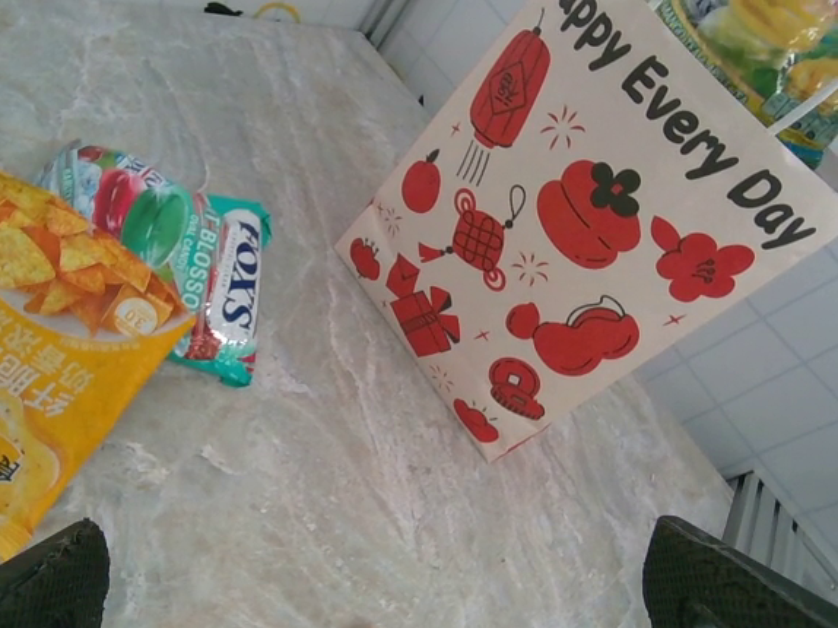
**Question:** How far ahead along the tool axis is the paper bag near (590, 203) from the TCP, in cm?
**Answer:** 23.0

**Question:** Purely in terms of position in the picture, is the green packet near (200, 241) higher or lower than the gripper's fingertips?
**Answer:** Higher

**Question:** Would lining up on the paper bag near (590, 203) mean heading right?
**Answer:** Yes

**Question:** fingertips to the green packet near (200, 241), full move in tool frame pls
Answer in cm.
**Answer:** 10.1 to the left / 2.3 down / 25.5 forward

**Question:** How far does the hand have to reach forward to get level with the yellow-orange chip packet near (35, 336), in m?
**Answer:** 0.170

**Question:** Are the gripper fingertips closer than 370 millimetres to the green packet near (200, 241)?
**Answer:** Yes

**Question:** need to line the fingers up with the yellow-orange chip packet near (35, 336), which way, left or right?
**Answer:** left

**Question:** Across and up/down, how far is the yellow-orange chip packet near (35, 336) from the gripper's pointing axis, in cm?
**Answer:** 15.9 to the left / 4.3 down

